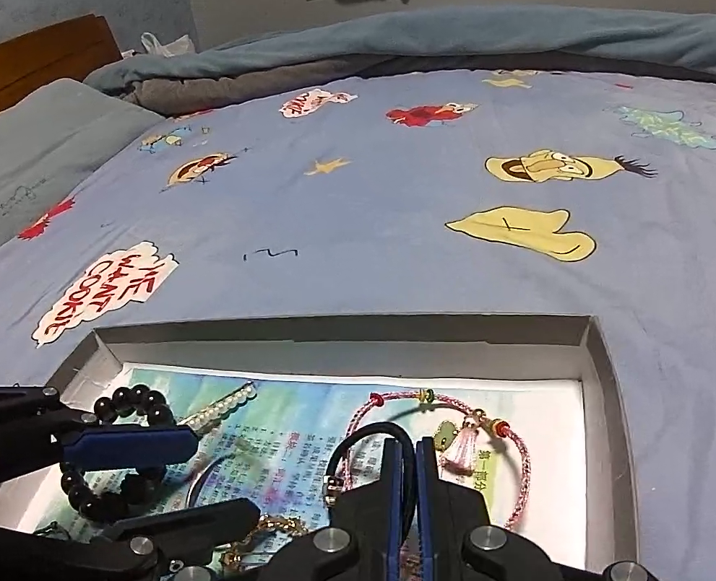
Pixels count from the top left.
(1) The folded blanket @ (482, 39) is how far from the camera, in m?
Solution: The distance between the lens and the folded blanket @ (482, 39) is 0.86 metres.
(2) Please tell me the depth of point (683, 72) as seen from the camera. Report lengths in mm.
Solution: The range from the camera to point (683, 72) is 689 millimetres.
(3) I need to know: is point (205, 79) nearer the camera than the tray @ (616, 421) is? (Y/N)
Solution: N
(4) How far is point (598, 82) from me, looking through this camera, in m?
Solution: Seen from the camera, point (598, 82) lies at a depth of 0.67 metres.
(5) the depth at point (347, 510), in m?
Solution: Point (347, 510) has a depth from the camera of 0.09 metres.
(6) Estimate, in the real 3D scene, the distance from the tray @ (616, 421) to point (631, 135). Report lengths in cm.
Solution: The Euclidean distance from the tray @ (616, 421) to point (631, 135) measures 45 centimetres.
